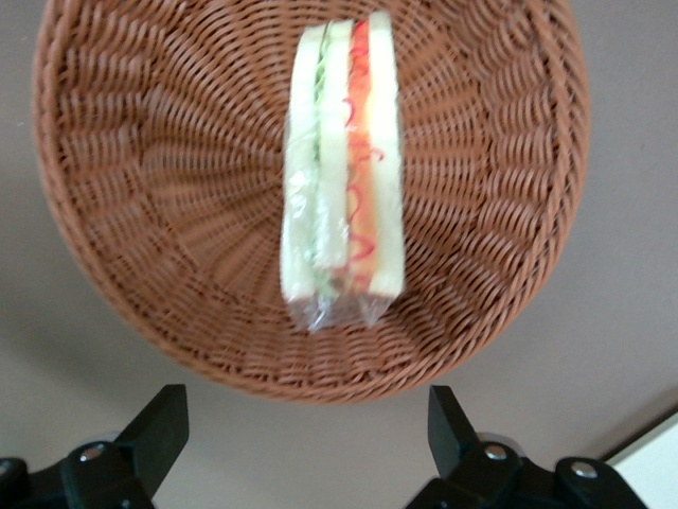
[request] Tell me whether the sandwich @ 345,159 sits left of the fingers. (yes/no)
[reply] No
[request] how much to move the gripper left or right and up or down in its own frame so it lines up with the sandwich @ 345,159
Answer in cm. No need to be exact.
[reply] Right: 1 cm, up: 9 cm
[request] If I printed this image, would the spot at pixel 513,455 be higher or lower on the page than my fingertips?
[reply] Lower
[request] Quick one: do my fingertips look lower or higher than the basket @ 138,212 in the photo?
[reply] Lower
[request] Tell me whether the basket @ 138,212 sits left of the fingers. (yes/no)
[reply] Yes
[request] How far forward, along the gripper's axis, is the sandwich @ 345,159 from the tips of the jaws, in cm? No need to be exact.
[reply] 2 cm
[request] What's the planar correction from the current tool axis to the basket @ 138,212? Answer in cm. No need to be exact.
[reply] Left: 12 cm, up: 7 cm
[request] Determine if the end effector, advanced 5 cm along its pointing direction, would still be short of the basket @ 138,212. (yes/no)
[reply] Yes
